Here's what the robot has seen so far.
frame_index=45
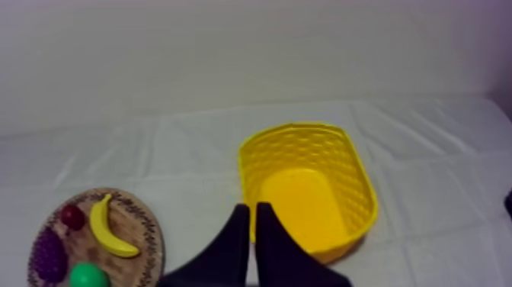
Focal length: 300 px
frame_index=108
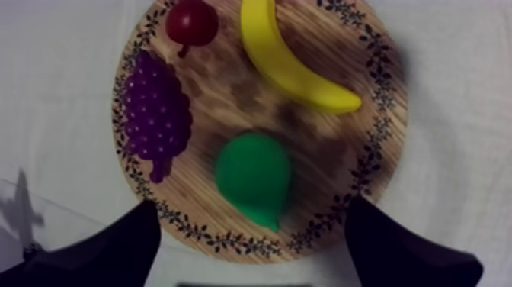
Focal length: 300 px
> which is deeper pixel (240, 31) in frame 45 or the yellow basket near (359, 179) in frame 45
pixel (240, 31) in frame 45
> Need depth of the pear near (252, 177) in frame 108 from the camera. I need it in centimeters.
22.2
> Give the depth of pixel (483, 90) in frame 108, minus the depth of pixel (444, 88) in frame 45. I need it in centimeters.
-43.8
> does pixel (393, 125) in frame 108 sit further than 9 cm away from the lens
yes
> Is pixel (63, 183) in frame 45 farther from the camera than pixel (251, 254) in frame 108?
yes
